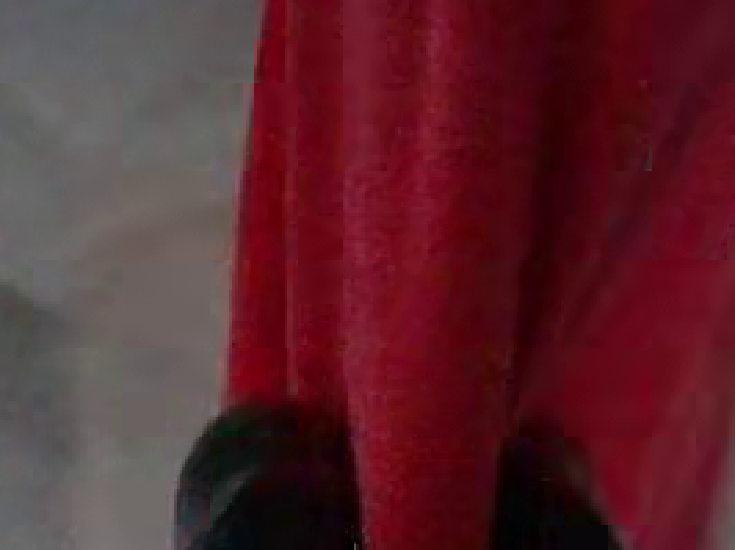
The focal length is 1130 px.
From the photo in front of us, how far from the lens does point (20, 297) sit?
74.3 cm

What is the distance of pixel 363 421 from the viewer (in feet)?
0.221

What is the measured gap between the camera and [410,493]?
0.214ft

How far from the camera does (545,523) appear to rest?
68 mm

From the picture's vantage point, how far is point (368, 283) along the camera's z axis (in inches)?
2.67

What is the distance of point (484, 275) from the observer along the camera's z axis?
0.214 ft

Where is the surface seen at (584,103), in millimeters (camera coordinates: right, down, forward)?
(14, -11, 74)

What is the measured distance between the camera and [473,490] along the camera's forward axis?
66 mm

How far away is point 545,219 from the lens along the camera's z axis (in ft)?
0.247

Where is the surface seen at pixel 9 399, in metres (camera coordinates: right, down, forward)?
(-0.233, 0.081, 0.714)

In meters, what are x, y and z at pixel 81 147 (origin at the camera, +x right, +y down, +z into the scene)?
(-0.197, -0.086, 0.774)

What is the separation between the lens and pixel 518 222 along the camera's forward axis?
6.6cm
